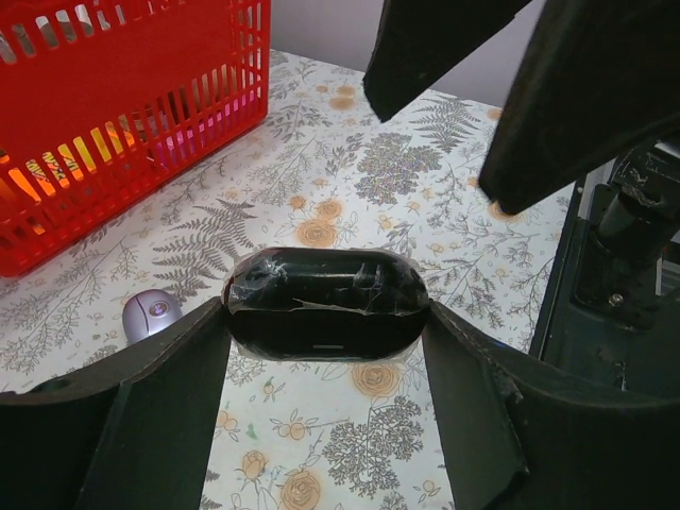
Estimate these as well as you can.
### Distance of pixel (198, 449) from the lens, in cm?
The camera is 11 cm from pixel (198, 449).

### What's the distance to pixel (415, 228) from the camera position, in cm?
I'd say 46 cm.

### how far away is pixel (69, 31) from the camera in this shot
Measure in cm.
Around 34 cm.

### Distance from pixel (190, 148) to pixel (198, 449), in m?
approx 0.46 m

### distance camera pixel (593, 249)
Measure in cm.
Approximately 43 cm.

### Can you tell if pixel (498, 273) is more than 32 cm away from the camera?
yes

